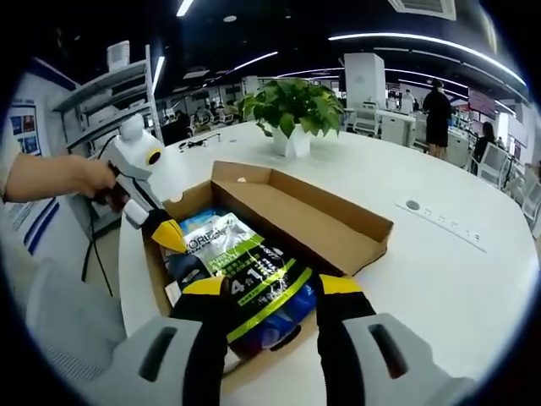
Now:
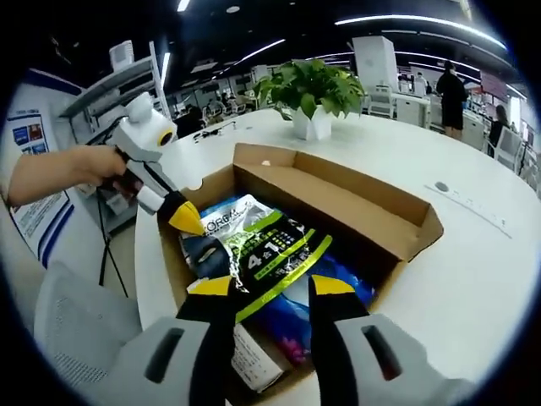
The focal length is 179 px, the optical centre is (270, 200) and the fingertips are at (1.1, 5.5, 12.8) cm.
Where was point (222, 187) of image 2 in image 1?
[201, 200]
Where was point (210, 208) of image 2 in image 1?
[189, 219]
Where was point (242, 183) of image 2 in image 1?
[218, 198]
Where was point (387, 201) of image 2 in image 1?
[352, 220]
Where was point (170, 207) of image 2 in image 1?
[153, 222]
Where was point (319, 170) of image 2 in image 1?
[291, 188]
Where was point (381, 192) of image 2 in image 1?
[347, 211]
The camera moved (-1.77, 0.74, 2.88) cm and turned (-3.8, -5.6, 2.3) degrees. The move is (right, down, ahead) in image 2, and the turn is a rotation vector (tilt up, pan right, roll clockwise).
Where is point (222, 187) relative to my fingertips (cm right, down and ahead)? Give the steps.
In image 1: (201, 200)
Lens distortion: small
Corrected for the turn = (201, 200) rotated by (3.8, 5.6, -2.3) degrees = (220, 191)
Disparity in y = 191 - 187 = 4 px, too small to triangulate
Depth by eye: about 31.0 cm
Right of the camera: about -8.6 cm
Down from the camera: about -2.3 cm
Offset = (right, down, depth) - fingertips = (-8.6, -2.3, 31.0) - (1.1, 5.5, 12.8) = (-9.7, -7.8, 18.2) cm
Would the fingertips close on that exact spot? no
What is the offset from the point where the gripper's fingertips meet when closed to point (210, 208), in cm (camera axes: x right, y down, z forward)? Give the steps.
In image 1: (189, 219)
Lens distortion: small
Corrected for the turn = (189, 219) rotated by (3.8, 5.6, -2.3) degrees = (210, 209)
Disparity in y = 209 - 208 = 1 px, too small to triangulate
Depth by eye: about 30.1 cm
Right of the camera: about -10.5 cm
Down from the camera: about 1.5 cm
Offset = (right, down, depth) - fingertips = (-10.5, 1.5, 30.1) - (1.1, 5.5, 12.8) = (-11.6, -4.0, 17.3) cm
Would the fingertips close on that exact spot? no
